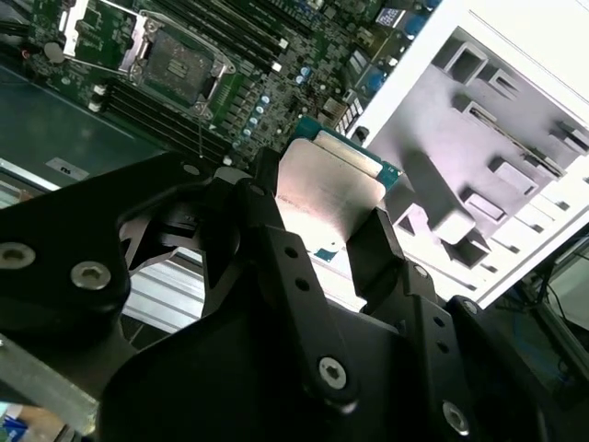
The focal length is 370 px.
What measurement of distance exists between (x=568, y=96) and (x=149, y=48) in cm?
43.8

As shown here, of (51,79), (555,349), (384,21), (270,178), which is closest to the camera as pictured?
(270,178)

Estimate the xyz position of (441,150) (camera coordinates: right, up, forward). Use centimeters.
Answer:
(16.9, 7.7, 41.6)

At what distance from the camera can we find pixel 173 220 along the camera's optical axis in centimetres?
10.5

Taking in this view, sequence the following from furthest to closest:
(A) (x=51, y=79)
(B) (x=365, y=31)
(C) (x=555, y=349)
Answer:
(C) (x=555, y=349) > (A) (x=51, y=79) > (B) (x=365, y=31)

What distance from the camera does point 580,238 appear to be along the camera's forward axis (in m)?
1.164

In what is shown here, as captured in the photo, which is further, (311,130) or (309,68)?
(309,68)

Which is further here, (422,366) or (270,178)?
(270,178)

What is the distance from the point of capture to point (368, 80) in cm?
26.3

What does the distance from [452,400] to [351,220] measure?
0.090 metres

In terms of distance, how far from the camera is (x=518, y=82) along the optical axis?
0.369 meters

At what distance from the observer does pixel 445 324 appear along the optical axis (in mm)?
95

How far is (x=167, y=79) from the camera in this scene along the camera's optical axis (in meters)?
0.375

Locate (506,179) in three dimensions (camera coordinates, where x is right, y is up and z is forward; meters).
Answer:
(0.247, 0.045, 0.419)

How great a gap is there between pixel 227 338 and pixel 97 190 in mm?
46

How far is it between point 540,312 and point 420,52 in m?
1.260

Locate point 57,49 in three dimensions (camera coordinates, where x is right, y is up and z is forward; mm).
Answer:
(-237, 170, 362)

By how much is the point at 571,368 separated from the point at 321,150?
1391 mm

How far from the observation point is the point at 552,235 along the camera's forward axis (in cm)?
47.5

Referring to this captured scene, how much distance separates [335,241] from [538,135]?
365 millimetres

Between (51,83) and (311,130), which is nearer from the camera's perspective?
(311,130)

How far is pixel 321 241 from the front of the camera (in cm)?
16.1

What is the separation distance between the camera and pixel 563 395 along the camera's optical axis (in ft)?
6.322
